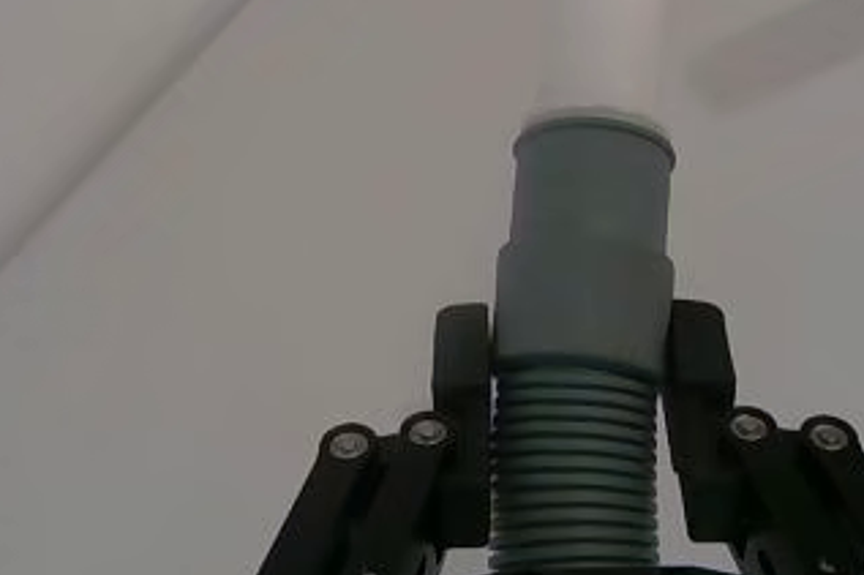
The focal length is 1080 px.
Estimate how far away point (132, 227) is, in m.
0.397
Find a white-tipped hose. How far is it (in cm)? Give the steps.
Position in the image: (587, 273)
Edge pixels: (498, 268), (672, 272)
Size in the image = sqrt((672 - 498)^2 + (272 - 268)^2) = 174 px
Physical size ≈ 2.7 cm
Depth = focal length * physical size / size in the image = 1080 * 2.7 / 174 = 16.8 cm
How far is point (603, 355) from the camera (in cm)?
15.7
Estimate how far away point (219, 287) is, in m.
0.367
